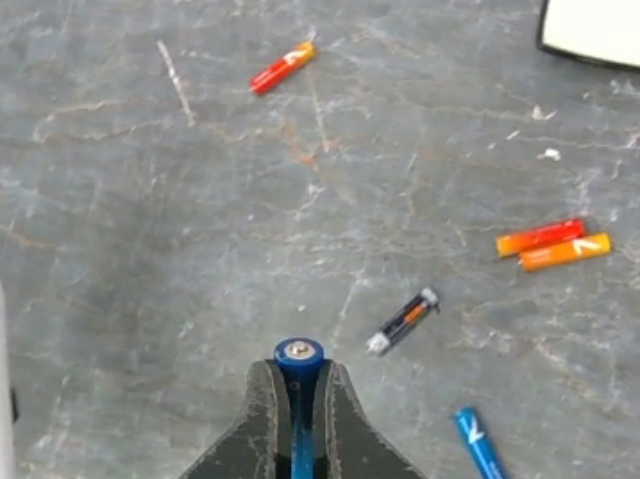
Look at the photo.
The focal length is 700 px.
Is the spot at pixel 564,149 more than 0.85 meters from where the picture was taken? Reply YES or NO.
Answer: NO.
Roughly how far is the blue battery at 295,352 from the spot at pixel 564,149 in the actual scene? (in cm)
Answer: Roughly 27.6 centimeters.
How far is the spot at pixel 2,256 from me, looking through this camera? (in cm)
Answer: It's about 43.2 centimeters away.
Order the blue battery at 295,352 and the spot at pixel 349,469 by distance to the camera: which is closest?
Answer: The spot at pixel 349,469 is in front.
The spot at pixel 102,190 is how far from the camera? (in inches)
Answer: Maybe 17.0 inches.
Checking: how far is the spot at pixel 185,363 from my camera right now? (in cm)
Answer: 38.0 centimeters or so.
